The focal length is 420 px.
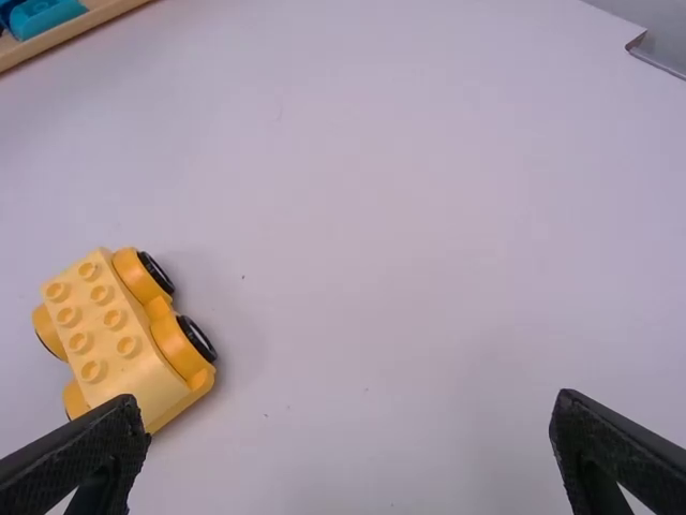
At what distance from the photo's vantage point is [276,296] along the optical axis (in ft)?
0.72

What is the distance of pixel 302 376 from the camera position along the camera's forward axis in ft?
0.65

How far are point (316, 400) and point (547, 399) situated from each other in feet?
0.33

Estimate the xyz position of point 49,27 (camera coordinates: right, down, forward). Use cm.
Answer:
(-25.0, -20.0, 35.4)

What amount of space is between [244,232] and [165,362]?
0.09m

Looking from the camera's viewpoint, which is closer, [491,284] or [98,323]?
[98,323]

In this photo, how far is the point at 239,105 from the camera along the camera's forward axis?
0.30 m

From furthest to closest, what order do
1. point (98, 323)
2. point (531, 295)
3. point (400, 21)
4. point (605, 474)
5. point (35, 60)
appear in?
point (35, 60)
point (400, 21)
point (531, 295)
point (98, 323)
point (605, 474)

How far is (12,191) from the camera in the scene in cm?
28.5

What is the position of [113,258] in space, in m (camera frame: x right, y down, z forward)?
(-0.115, -0.002, 0.208)

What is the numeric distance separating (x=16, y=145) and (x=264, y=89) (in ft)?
0.62

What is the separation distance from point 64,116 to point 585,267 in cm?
37.1

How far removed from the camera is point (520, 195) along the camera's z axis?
9.19 inches

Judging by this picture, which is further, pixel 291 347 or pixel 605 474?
pixel 291 347

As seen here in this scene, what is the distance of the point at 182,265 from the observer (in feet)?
0.78

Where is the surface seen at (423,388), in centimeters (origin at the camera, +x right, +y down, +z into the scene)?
(3.6, 5.7, 18.8)

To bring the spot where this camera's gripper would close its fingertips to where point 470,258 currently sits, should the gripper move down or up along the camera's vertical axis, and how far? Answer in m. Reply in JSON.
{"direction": "up", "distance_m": 0.037}

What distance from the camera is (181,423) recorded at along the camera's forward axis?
0.636ft

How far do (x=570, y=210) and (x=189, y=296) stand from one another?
0.21 meters

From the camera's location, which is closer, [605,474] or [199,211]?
[605,474]

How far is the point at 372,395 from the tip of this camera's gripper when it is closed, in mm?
99

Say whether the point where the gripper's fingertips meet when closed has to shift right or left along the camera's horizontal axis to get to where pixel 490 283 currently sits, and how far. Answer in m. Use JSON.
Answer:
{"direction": "right", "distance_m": 0.072}

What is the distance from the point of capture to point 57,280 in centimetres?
19.5

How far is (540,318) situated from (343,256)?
0.335ft

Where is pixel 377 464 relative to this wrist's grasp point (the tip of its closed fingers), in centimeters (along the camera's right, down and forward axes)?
(1.3, 5.0, 8.1)

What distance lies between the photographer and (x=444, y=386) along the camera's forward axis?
0.616ft

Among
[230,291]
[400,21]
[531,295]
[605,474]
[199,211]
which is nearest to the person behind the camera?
[605,474]
